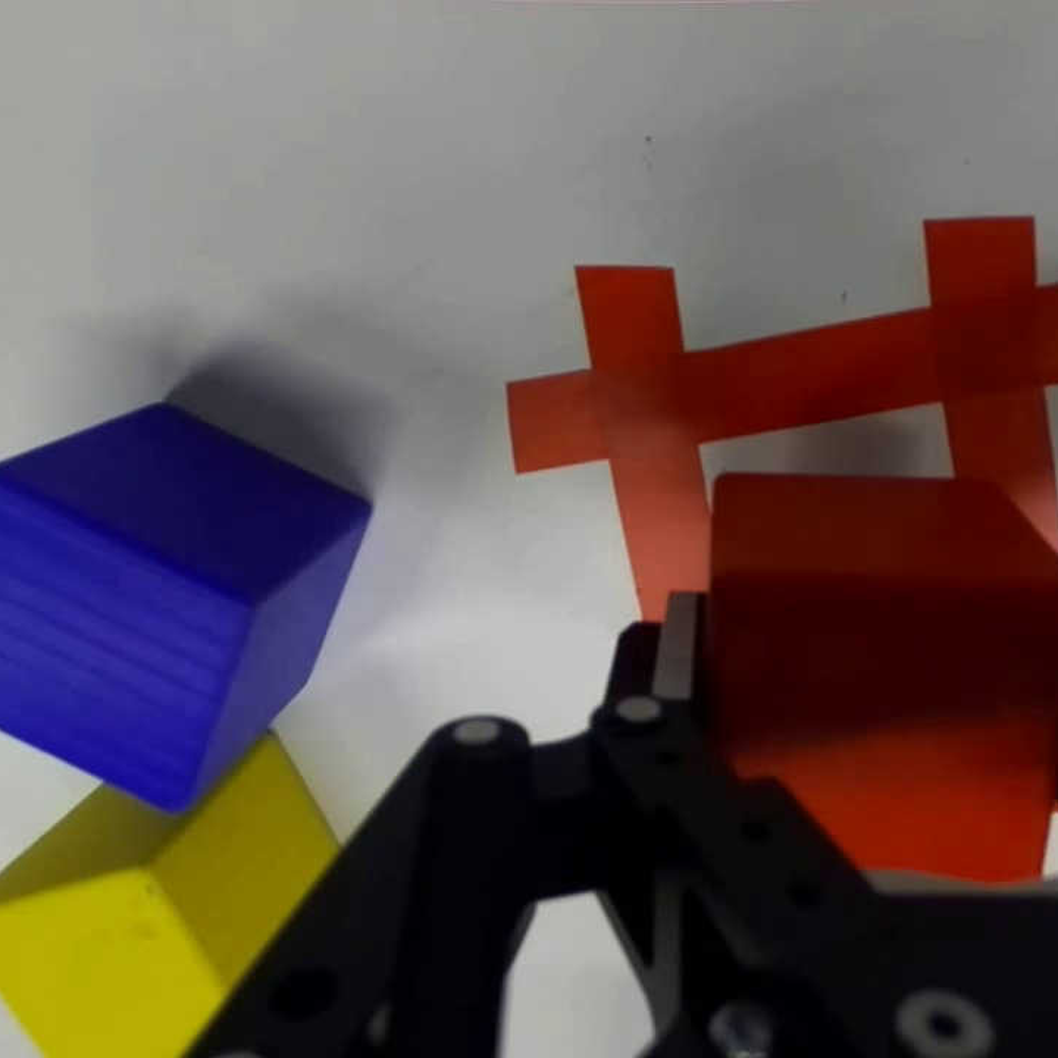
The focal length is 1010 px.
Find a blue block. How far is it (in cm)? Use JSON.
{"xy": [159, 545], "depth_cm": 16.7}
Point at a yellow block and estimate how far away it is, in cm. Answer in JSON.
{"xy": [121, 923], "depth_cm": 19.3}
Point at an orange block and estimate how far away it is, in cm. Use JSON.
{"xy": [897, 600], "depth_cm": 13.6}
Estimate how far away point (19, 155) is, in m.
0.195
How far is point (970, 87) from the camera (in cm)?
16.8
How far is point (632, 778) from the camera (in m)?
0.109
